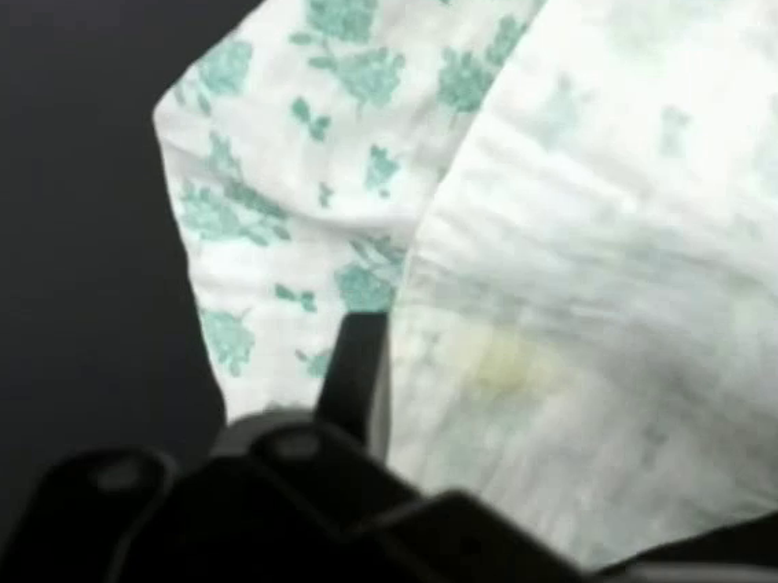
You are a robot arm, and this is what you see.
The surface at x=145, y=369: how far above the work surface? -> Its height is 0.0 cm.
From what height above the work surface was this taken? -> The camera is at 22.0 cm.
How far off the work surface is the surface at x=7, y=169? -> Its height is 0.0 cm.
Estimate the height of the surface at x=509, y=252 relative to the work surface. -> It's 2.3 cm up.
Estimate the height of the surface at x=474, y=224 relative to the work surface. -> Its height is 2.4 cm.
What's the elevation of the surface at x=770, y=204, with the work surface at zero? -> It's 3.6 cm up.
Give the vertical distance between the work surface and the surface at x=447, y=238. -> It's 2.2 cm up.
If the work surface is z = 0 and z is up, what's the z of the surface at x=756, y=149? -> Its height is 3.4 cm.
